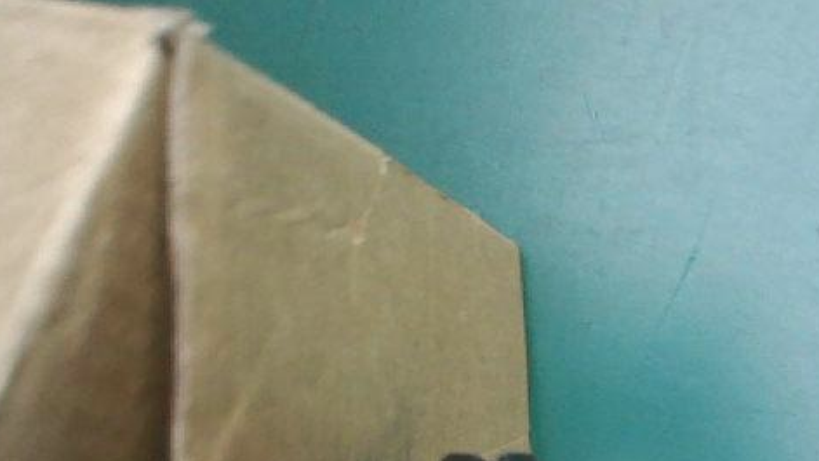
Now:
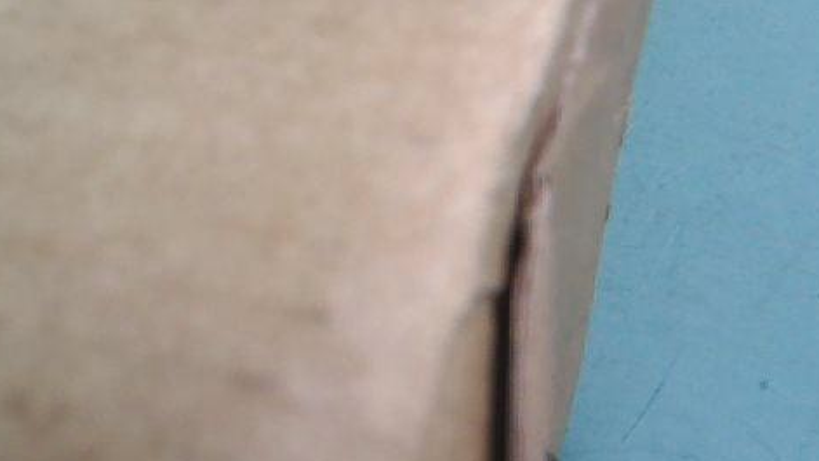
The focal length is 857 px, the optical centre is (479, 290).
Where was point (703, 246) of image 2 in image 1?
[728, 58]
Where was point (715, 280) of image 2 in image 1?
[748, 102]
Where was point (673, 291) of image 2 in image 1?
[695, 127]
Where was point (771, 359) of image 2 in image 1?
out of view
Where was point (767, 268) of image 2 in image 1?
[816, 72]
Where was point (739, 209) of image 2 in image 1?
out of view
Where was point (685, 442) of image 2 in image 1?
[731, 317]
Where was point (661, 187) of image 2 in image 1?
out of view
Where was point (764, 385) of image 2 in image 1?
out of view
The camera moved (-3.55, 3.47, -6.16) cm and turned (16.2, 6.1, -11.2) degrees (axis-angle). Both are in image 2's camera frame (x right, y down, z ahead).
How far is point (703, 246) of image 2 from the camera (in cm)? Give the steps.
Same point in image 1: (728, 58)
Lens distortion: small
Corrected for the turn = (728, 58) rotated by (-16.2, -6.1, 11.2) degrees = (641, 348)
Shift in y = 348 − 246 = 102 px
Pixels from centre = 348 − 290 = 58 px
Depth = (focal length × move down − pixels from centre × move ahead) ÷ shift = (857 × 3.47 − 58 × (-6.16)) ÷ 102 = (2973.79 − (-357.28)) ÷ 102 = 3331.07 ÷ 102 = 32.7 cm
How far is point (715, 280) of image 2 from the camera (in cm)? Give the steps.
Same point in image 1: (748, 102)
Lens distortion: small
Corrected for the turn = (748, 102) rotated by (-16.2, -6.1, 11.2) degrees = (654, 392)
Shift in y = 392 − 280 = 112 px
Pixels from centre = 392 − 290 = 102 px
Depth = (focal length × move down − pixels from centre × move ahead) ÷ shift = (857 × 3.47 − 102 × (-6.16)) ÷ 112 = (2973.79 − (-628.32)) ÷ 112 = 3602.11 ÷ 112 = 32.2 cm
